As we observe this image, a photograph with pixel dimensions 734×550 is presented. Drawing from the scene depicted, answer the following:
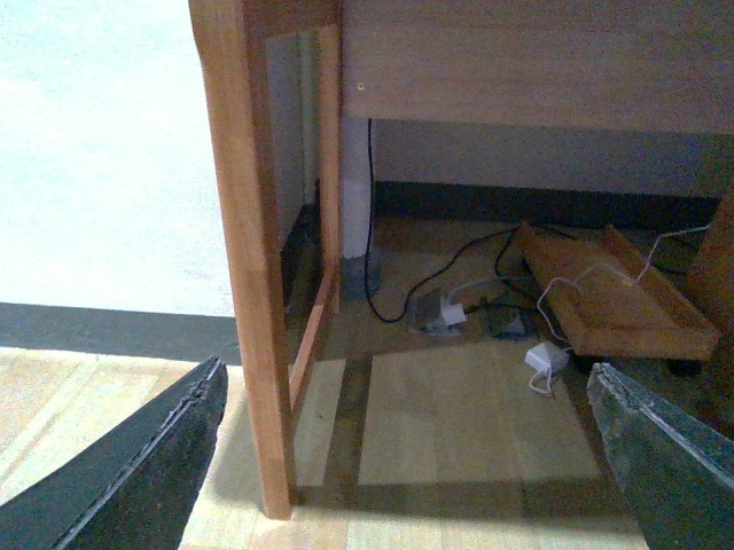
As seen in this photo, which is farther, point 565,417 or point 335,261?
point 335,261

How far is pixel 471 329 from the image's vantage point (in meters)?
0.947

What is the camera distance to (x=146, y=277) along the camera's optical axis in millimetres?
734

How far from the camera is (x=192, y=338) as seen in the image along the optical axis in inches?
31.54

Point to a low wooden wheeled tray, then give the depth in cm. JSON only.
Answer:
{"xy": [619, 303], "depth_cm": 91.9}

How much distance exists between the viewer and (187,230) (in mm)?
688

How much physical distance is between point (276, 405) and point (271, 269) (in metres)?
0.157

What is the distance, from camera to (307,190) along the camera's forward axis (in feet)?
3.077

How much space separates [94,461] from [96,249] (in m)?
0.750

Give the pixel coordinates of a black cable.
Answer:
(372, 206)

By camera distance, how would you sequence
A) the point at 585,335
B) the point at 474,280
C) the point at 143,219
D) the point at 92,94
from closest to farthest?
the point at 92,94, the point at 143,219, the point at 585,335, the point at 474,280

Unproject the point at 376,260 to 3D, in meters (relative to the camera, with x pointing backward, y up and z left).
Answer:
(-1.097, 0.050, -0.025)

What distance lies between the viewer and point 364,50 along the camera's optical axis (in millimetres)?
693

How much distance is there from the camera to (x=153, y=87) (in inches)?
22.84

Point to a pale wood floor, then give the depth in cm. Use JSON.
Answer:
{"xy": [436, 425], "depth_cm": 73.3}

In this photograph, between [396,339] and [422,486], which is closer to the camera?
[422,486]

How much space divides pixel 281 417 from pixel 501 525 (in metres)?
0.334

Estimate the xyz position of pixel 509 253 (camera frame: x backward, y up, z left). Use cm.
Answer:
(-121.9, 7.4, -38.2)

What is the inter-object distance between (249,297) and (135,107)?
1.200 feet

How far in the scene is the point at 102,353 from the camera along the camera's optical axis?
0.832m
